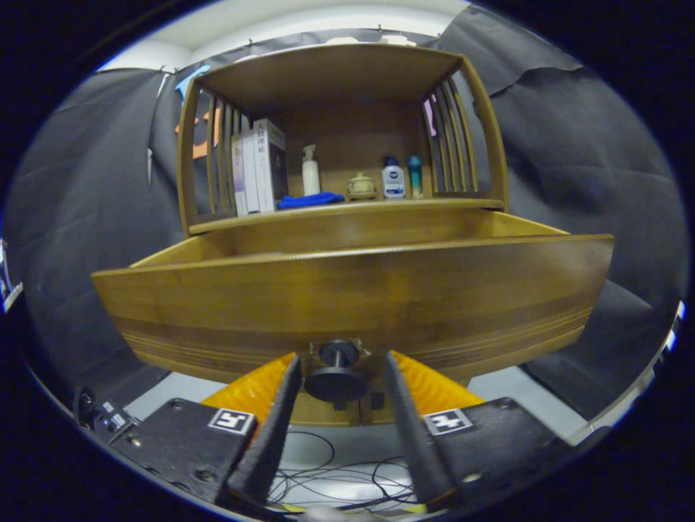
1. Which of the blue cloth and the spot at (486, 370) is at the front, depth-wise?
the spot at (486, 370)
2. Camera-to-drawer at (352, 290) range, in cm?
13.8 cm
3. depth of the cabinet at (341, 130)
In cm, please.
57.9 cm
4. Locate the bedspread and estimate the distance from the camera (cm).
I can't see the bedspread here.
